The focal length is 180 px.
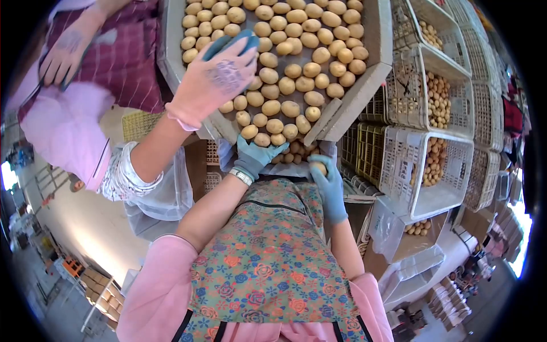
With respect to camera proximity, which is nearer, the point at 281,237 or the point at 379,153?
the point at 281,237

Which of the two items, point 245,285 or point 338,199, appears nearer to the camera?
point 245,285

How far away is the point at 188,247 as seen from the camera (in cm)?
29.0

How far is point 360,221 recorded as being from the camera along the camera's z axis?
2.654 feet

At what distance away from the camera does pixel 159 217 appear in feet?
2.58

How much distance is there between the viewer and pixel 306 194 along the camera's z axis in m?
0.68

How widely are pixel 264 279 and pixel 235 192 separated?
24.4cm

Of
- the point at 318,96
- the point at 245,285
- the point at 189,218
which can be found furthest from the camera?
the point at 318,96

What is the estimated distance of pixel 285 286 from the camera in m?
0.22

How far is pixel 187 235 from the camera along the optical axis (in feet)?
1.13

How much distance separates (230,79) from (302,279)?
0.31 metres

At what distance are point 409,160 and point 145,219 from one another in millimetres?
1497

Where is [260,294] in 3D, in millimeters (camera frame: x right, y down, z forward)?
(-9, 167, 205)

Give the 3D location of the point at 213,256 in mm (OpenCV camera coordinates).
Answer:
(-88, 134, 259)

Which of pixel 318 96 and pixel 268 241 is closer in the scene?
pixel 268 241

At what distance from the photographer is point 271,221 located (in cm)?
40.8

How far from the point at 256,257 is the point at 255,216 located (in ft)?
0.52

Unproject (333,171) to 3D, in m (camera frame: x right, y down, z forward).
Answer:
(0.163, -0.008, 0.411)

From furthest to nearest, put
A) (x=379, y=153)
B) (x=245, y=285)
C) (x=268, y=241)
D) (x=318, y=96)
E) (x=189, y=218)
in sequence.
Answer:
(x=379, y=153) → (x=318, y=96) → (x=189, y=218) → (x=268, y=241) → (x=245, y=285)

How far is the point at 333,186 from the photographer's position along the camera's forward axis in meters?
0.41

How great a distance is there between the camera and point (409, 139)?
516 millimetres

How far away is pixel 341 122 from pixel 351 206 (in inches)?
26.93

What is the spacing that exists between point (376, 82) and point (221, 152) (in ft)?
1.87
